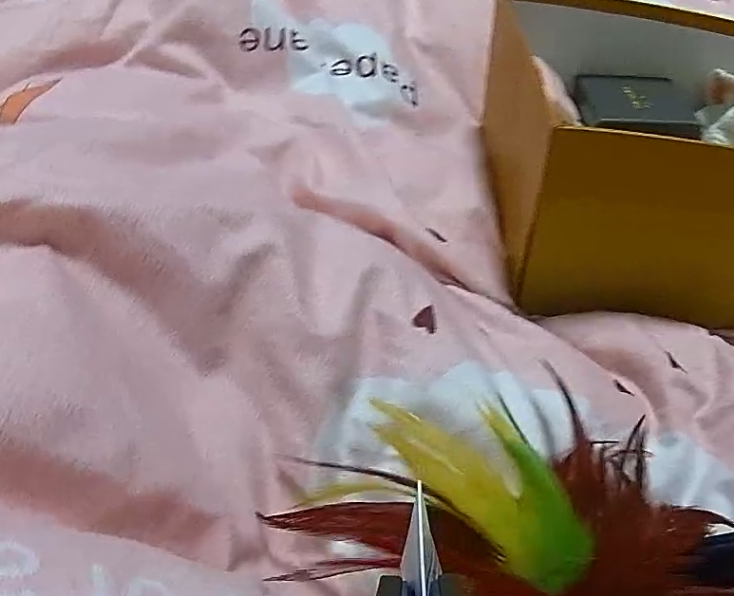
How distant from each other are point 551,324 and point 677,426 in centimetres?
8.3

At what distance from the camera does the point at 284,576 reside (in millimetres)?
222

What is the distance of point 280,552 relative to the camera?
0.232m

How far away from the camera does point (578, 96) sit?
48.5 cm

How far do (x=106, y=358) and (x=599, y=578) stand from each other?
170mm

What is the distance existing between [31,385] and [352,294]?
5.37 inches

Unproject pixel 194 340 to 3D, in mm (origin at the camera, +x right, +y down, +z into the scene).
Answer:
(-62, 14, 250)

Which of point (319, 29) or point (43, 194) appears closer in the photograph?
point (43, 194)

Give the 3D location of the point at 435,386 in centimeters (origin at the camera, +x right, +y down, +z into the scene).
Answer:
(2.7, 3.4, 27.3)

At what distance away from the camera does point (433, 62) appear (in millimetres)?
531

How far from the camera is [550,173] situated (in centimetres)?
31.2

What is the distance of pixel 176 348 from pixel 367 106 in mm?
272

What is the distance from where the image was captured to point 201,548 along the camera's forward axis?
0.649ft

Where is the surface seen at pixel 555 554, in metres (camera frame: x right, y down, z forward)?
(0.058, 0.077, 0.201)

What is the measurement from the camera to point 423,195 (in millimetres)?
420

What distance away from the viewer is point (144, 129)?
1.130 ft

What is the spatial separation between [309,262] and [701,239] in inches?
7.66

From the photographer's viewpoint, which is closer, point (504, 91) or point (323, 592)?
point (323, 592)

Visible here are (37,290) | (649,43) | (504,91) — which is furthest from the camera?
(649,43)

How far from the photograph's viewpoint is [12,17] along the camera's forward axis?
0.439m

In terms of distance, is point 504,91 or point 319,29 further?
point 319,29

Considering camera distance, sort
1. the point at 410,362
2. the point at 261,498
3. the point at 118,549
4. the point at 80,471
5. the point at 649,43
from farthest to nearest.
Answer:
the point at 649,43, the point at 410,362, the point at 261,498, the point at 80,471, the point at 118,549

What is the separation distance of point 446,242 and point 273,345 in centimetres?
14.9
